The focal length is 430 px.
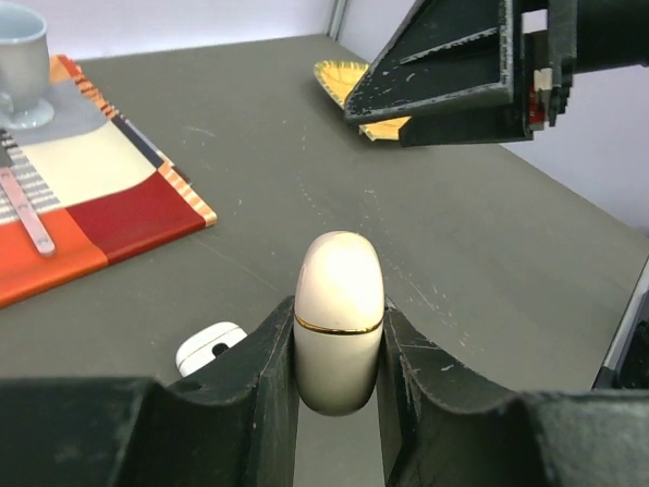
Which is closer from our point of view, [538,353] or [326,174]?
[538,353]

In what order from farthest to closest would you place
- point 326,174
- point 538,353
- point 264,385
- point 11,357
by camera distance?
point 326,174 → point 538,353 → point 11,357 → point 264,385

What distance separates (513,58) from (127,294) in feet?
1.03

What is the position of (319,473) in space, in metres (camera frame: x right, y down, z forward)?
(-0.003, 0.155, 0.282)

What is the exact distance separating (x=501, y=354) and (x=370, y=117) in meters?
0.29

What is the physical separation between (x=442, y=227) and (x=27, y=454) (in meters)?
0.51

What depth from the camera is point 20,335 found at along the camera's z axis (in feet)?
0.98

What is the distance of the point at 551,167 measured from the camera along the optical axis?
72.6 cm

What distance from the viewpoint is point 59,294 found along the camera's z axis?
32.7 centimetres

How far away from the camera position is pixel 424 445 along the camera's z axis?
0.192 feet

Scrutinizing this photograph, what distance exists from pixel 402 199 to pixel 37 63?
40.8 centimetres

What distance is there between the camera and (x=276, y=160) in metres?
0.52

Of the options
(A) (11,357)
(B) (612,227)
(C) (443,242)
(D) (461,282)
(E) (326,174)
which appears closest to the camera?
(A) (11,357)

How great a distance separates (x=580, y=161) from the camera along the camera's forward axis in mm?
693

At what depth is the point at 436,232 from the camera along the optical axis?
1.636ft

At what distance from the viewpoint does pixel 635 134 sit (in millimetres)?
629

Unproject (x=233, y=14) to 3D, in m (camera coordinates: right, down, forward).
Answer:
(-0.154, -0.389, 0.728)

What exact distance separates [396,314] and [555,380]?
0.34 m

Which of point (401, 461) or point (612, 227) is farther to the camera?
point (612, 227)

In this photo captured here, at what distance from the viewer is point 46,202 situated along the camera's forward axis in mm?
383

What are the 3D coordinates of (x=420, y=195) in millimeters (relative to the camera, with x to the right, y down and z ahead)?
(124, -62, 545)

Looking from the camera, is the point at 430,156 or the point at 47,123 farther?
the point at 430,156

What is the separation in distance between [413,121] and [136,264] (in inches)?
9.98
